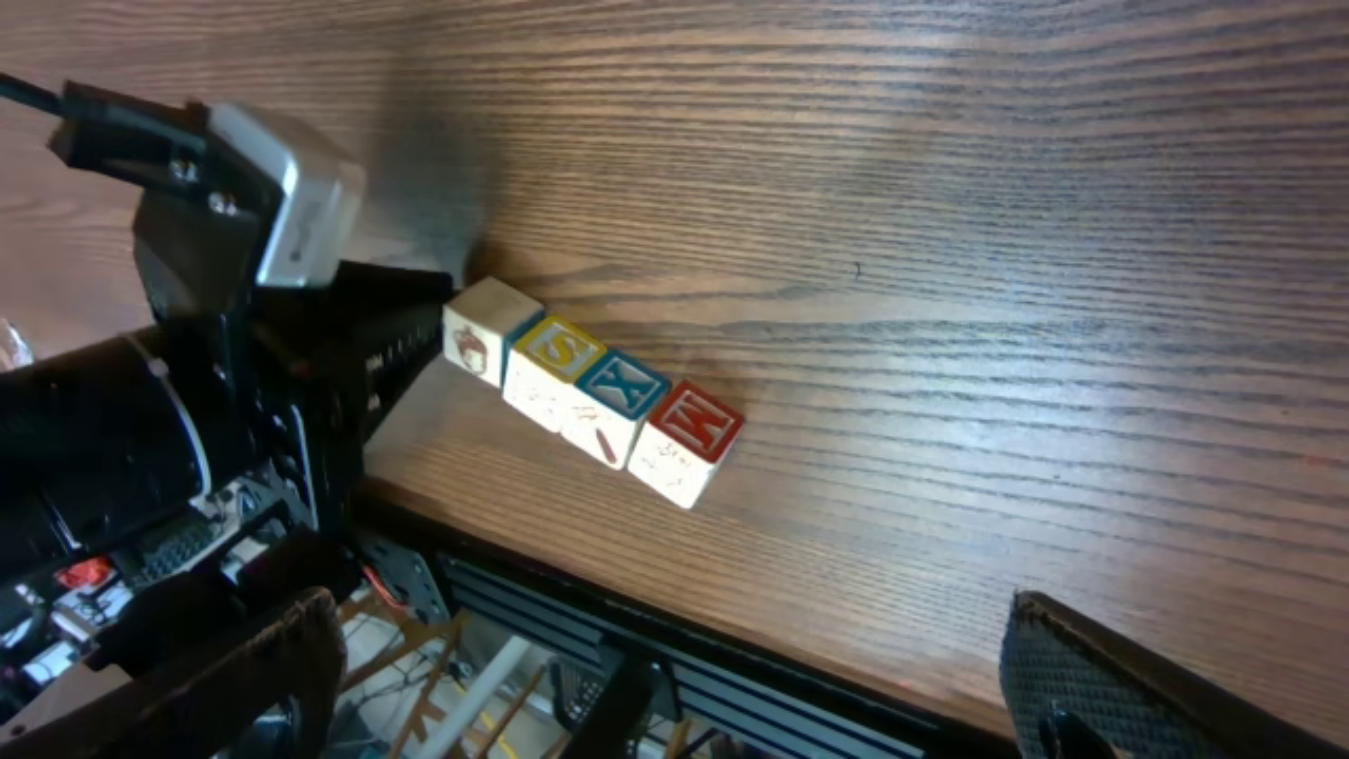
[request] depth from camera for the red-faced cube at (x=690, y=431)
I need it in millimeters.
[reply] Around 253 mm.
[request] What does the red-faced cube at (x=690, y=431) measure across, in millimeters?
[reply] I'd put it at 30 mm.
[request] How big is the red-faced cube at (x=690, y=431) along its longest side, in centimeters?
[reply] Roughly 4.3 cm at its longest.
